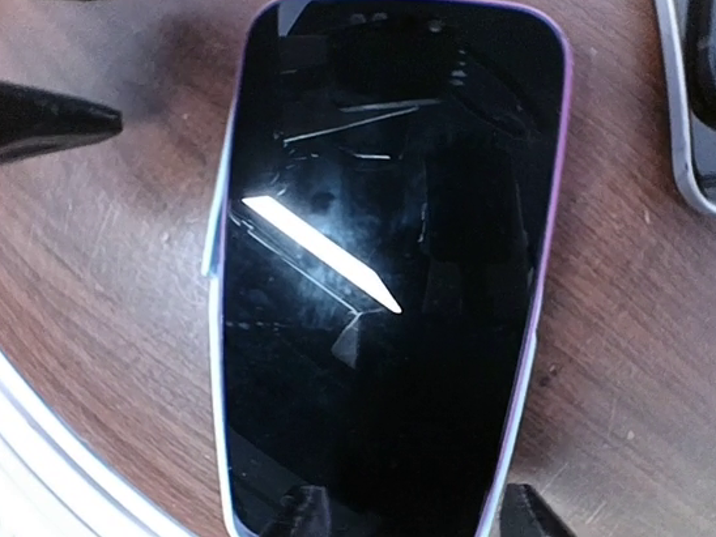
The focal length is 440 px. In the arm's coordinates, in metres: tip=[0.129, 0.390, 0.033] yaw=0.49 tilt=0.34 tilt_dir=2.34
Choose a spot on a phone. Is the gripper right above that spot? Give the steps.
Phone: at (375, 261)
Going straight down, the gripper lands at: (417, 485)
Gap right in the picture ≈ -0.008 m
Gap up in the picture ≈ 0.057 m
Picture right, in the arm's axes = (cos(yaw), sin(yaw)) = (cos(0.49), sin(0.49)) = (0.882, 0.471)
Picture up, in the arm's axes = (-sin(yaw), cos(yaw)) = (-0.471, 0.882)
Move = gap right * picture right + gap up * picture up = -0.008 * (0.882, 0.471) + 0.057 * (-0.471, 0.882) = (-0.034, 0.047) m
Target = tip + move = (0.129, 0.390) + (-0.034, 0.047) = (0.095, 0.437) m
Distance to move = sqrt((-0.034)^2 + 0.047^2) = 0.058 m
Lined up (within 0.02 m)? 0.058 >= 0.02, so no
